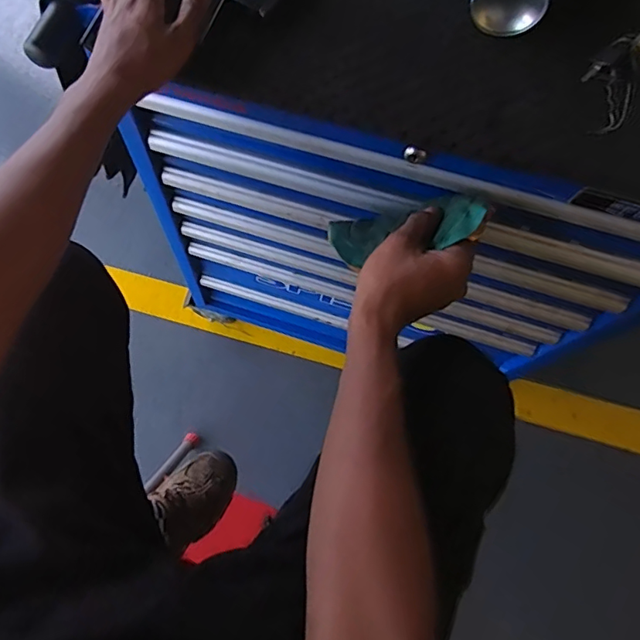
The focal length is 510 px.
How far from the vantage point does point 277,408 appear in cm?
135.5

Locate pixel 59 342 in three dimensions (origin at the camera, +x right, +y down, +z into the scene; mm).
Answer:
(-255, 22, 482)

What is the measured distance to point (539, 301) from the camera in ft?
2.38

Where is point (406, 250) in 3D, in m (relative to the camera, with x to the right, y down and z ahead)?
(0.078, -0.064, 0.478)

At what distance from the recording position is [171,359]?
4.453ft

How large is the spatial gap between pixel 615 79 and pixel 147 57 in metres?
0.43

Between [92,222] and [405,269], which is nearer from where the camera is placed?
[405,269]

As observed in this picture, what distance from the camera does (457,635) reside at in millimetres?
1448

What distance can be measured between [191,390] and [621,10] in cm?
115.0

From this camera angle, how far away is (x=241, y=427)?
1339 mm

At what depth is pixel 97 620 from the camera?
1.289 ft

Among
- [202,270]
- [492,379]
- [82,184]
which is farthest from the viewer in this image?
[202,270]

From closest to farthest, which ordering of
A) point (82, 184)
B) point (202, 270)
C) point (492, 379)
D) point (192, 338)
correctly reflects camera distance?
point (82, 184) → point (492, 379) → point (202, 270) → point (192, 338)

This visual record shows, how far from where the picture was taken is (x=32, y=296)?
33.3 centimetres

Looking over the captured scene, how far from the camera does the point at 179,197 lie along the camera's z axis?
75.1 centimetres

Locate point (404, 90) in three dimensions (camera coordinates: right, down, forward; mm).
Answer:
(78, -215, 475)

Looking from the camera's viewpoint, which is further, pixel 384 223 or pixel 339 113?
pixel 384 223

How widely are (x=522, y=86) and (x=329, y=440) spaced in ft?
1.21

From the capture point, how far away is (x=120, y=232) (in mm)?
1491

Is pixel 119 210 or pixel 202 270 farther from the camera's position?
pixel 119 210

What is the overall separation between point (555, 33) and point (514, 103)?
10.2cm

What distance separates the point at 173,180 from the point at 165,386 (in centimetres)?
78.0

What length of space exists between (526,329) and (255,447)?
2.436 ft
